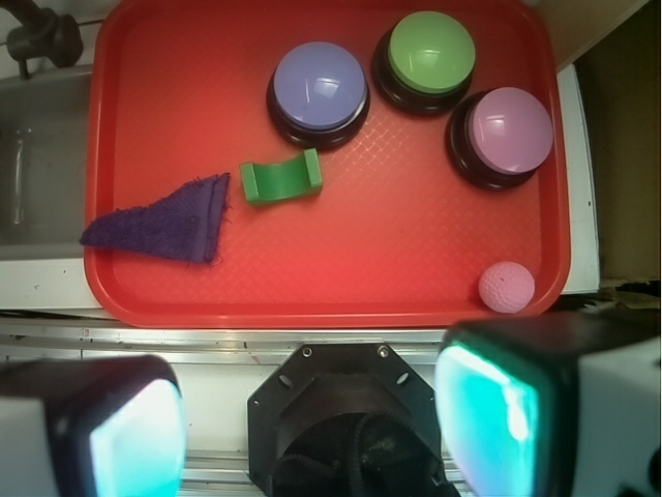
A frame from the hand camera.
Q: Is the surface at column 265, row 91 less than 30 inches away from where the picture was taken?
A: yes
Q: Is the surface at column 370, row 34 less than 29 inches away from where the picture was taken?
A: yes
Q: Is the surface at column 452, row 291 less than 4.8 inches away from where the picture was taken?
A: no
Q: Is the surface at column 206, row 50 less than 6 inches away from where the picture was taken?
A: no
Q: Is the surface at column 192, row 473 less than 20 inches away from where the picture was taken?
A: yes
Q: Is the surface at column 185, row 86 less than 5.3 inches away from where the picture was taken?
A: no
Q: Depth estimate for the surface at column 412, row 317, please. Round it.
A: Estimated at 11 inches.
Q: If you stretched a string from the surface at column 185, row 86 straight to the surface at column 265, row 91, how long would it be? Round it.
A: They're about 3 inches apart.
